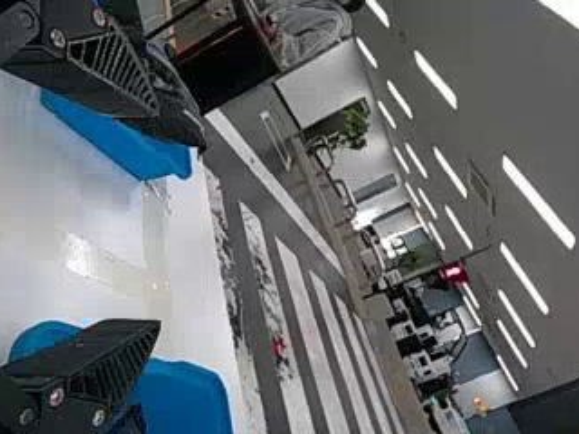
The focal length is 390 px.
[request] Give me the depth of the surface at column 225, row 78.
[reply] 201.8 cm
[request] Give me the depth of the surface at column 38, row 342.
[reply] 26.6 cm
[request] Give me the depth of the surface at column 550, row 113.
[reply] 322.7 cm
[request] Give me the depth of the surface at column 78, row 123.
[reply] 51.5 cm
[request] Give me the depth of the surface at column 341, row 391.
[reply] 367.3 cm
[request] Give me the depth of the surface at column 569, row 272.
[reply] 430.9 cm
